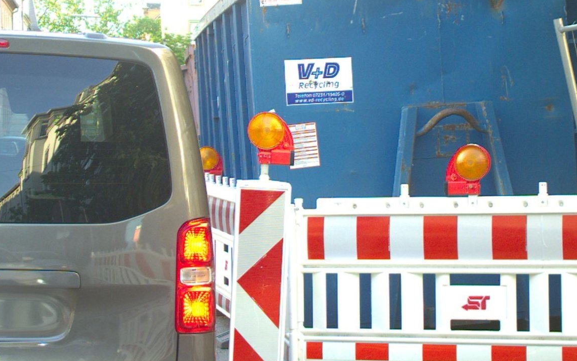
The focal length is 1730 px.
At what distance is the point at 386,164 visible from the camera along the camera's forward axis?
11322mm

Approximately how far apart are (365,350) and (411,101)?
201cm

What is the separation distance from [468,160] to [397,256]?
164cm

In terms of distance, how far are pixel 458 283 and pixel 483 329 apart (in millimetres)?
350

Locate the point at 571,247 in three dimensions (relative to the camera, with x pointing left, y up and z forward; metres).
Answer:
(-1.57, -0.37, 9.69)

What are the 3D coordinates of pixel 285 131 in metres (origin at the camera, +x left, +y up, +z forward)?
(0.02, 0.32, 11.24)

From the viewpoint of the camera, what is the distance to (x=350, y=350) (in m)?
10.1

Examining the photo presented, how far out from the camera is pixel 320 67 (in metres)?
11.4

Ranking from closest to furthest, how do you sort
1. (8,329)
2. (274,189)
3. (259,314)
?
1. (8,329)
2. (259,314)
3. (274,189)

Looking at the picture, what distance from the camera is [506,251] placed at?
9.78 m

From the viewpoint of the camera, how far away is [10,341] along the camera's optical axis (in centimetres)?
580

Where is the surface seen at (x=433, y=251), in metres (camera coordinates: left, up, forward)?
(-0.83, -0.40, 9.91)

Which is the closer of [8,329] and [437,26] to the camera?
[8,329]

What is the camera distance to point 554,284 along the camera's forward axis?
37.9ft

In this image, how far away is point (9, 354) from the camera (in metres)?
5.83

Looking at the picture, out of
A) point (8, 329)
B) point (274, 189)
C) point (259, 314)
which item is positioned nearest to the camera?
point (8, 329)

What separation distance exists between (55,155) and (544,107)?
615 centimetres

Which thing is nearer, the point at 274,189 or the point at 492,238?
the point at 492,238

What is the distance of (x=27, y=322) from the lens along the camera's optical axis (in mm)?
5855

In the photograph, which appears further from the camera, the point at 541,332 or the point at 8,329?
the point at 541,332

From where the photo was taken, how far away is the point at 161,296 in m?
5.91

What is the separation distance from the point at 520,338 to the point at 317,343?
2.57 meters

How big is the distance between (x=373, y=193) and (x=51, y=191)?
17.8 feet
